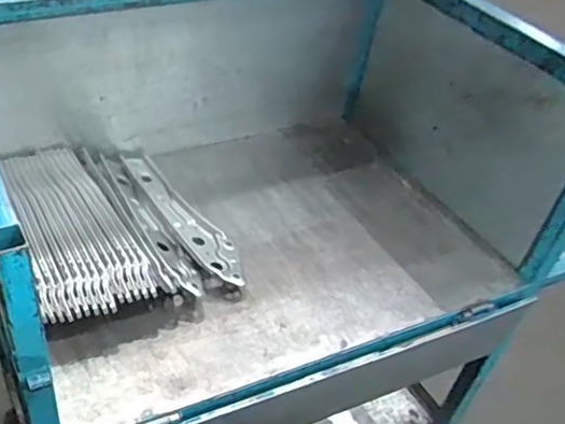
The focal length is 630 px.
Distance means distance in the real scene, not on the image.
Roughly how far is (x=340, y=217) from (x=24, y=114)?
702 millimetres

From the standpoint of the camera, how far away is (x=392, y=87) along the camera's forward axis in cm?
155.8

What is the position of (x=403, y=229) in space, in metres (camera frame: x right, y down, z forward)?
(0.246, 0.041, 1.385)

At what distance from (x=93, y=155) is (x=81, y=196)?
230 mm

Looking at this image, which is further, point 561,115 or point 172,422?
point 561,115

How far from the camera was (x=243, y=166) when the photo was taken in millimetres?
1494

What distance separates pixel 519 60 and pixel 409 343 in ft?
1.84

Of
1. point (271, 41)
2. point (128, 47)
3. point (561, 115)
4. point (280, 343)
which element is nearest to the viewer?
point (280, 343)

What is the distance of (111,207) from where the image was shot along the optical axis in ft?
3.79

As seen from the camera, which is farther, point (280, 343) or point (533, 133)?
point (533, 133)

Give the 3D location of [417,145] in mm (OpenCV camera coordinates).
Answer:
(305, -151, 1559)

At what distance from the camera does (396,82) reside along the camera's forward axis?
1.54m

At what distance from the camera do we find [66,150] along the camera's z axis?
4.323 ft

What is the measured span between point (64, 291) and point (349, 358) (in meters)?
0.50

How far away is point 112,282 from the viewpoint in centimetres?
101.2

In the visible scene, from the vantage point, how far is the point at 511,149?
4.299 feet

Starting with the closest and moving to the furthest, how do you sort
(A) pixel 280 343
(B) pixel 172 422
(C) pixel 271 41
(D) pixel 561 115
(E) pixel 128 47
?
(B) pixel 172 422 < (A) pixel 280 343 < (D) pixel 561 115 < (E) pixel 128 47 < (C) pixel 271 41

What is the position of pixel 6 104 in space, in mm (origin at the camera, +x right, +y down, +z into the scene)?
(-557, -217, 1226)

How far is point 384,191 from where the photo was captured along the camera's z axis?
149.4cm

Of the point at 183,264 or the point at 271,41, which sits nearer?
the point at 183,264

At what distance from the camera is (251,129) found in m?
1.56

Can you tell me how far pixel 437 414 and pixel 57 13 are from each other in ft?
4.54

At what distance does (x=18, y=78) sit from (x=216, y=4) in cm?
46.2
